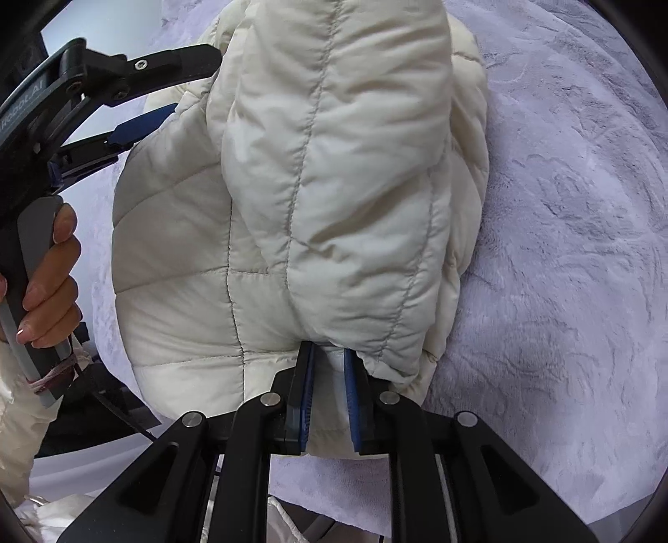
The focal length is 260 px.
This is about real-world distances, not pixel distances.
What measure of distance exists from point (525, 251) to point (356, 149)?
0.09 m

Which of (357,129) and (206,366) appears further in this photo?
(206,366)

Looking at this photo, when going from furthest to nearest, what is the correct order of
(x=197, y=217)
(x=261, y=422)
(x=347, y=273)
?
(x=197, y=217)
(x=347, y=273)
(x=261, y=422)

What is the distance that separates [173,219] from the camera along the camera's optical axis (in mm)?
120

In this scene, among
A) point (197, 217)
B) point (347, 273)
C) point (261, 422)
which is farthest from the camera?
point (197, 217)

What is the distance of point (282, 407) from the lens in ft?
0.23

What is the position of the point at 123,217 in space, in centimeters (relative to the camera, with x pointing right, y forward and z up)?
(-13.7, 12.6, 4.4)

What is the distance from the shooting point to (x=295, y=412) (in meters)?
0.07

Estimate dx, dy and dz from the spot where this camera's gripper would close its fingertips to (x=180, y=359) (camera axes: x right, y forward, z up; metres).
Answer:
(-0.091, 0.001, -0.009)

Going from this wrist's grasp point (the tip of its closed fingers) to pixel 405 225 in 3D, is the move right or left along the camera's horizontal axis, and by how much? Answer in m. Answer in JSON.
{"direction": "right", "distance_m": 0.023}

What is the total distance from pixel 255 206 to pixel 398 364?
3.14 inches

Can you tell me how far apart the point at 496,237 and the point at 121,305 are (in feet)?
0.76

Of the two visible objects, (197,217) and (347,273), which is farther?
(197,217)

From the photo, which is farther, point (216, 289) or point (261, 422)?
point (216, 289)

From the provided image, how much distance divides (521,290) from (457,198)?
57mm

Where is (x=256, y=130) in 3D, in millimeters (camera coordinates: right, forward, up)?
(-25, 75, 53)

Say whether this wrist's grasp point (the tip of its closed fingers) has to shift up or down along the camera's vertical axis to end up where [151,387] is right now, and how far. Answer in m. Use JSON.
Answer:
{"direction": "down", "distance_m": 0.039}

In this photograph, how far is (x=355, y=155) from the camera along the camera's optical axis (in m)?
0.07

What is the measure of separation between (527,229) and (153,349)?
224 mm

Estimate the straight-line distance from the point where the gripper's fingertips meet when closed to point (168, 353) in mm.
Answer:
101

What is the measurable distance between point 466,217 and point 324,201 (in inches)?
2.18

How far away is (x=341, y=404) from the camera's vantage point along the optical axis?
106 mm

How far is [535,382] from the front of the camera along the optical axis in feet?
0.28

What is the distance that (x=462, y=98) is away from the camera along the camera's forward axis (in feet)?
0.23

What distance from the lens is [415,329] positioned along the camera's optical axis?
86 mm

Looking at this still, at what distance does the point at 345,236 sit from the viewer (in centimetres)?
8.0

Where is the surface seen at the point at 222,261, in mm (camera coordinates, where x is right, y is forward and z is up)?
(-54, 123, 11)
